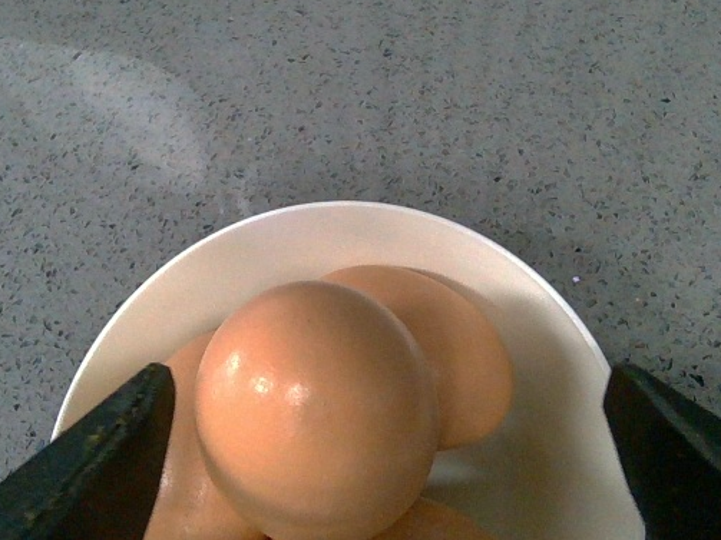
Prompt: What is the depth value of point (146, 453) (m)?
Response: 0.089 m

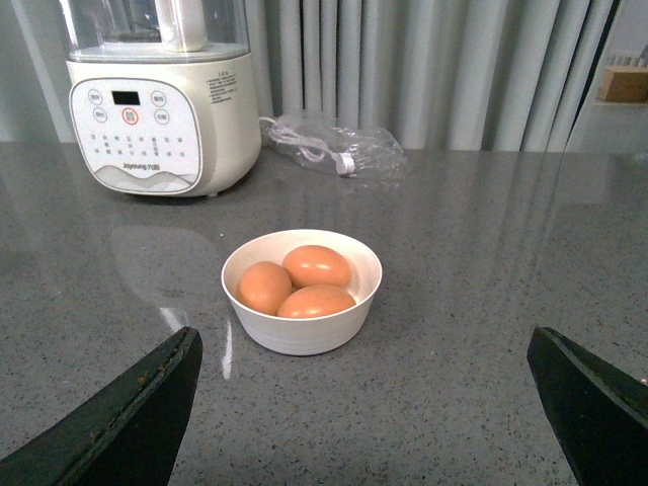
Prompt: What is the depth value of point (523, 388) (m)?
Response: 0.265 m

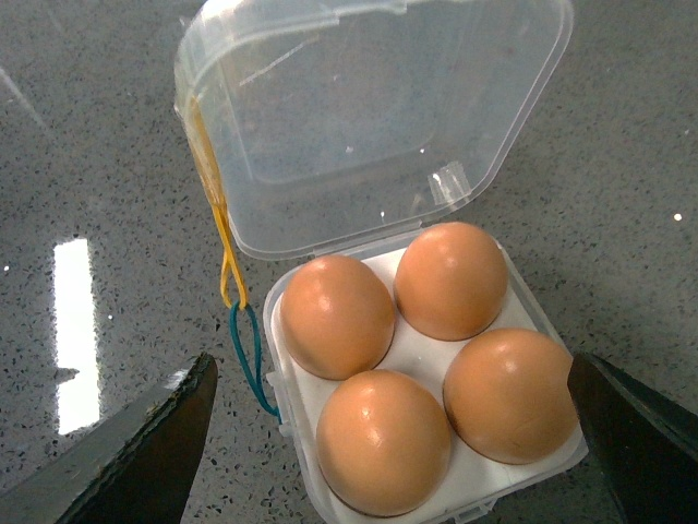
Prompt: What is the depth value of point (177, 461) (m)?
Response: 0.083 m

